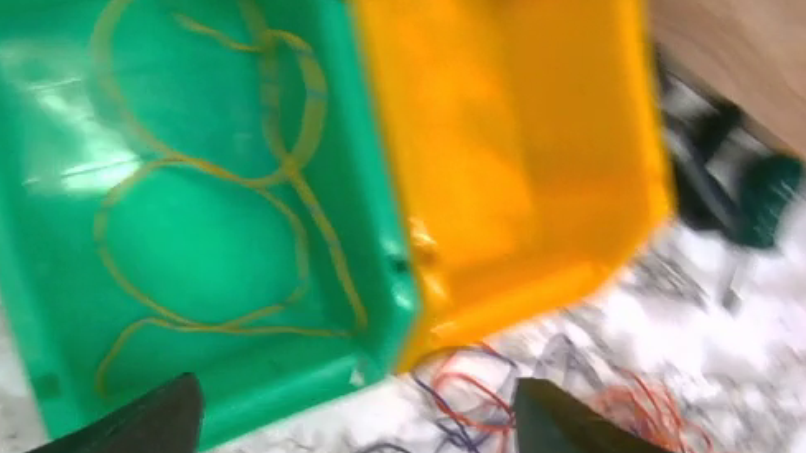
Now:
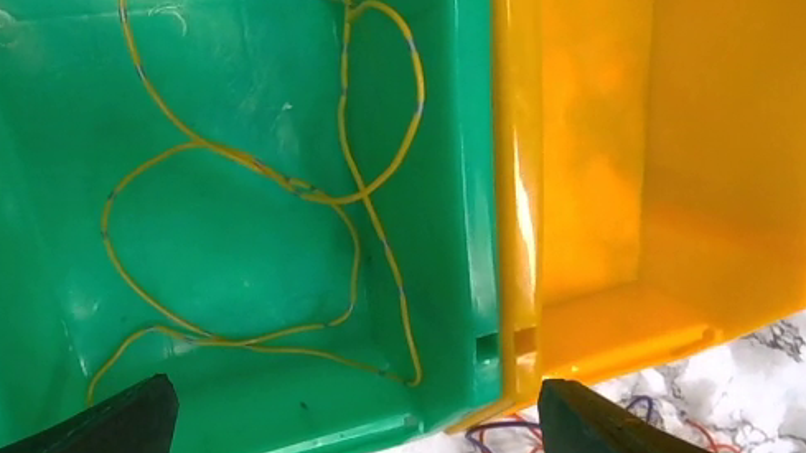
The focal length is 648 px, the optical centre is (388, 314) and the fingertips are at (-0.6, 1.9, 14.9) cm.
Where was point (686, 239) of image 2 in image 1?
[563, 202]
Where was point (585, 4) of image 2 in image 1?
[447, 33]
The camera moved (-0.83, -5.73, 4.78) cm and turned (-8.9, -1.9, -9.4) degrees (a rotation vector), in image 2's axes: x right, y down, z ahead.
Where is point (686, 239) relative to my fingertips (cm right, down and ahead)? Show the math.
Match in image 1: (563, 202)
Lens distortion: small
Corrected for the turn = (563, 202) rotated by (8.9, 1.9, 9.4) degrees = (618, 127)
Shift in y = 127 - 239 = -112 px
Pixels from centre = 127 - 314 = -187 px
Depth = (focal length * move down - pixels from centre * move ahead) / shift = (648 * (-5.73) - (-187) * 4.78) / (-112) = (-3713.04 - (-893.86)) / (-112) = -2819.18 / (-112) = 25.2 cm
Right of the camera = (x - centre x) * depth / focal length = (686 - 388) * 25.2 / 648 = 11.6 cm
Down from the camera = (y - centre y) * depth / focal length = (239 - 314) * 25.2 / 648 = -2.9 cm
From the fingertips = (right, down, depth) - fingertips = (11.6, -2.9, 25.2) - (-0.6, 1.9, 14.9) = (12.2, -4.8, 10.3) cm
Between the fingers? no
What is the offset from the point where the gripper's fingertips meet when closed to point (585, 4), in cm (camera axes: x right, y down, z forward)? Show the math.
Match in image 1: (447, 33)
Lens distortion: small
Corrected for the turn = (447, 33) rotated by (8.9, 1.9, 9.4) degrees = (533, -81)
Shift in y = -81 - 4 = -85 px
Pixels from centre = -81 - 314 = -395 px
Depth = (focal length * move down - pixels from centre * move ahead) / shift = (648 * (-5.73) - (-395) * 4.78) / (-85) = (-3713.04 - (-1888.1)) / (-85) = -1824.94 / (-85) = 21.5 cm
Right of the camera ~ 6.6 cm
Down from the camera ~ -10.4 cm
From the fingertips = (right, down, depth) - fingertips = (6.6, -10.4, 21.5) - (-0.6, 1.9, 14.9) = (7.2, -12.3, 6.6) cm
Between the fingers? no
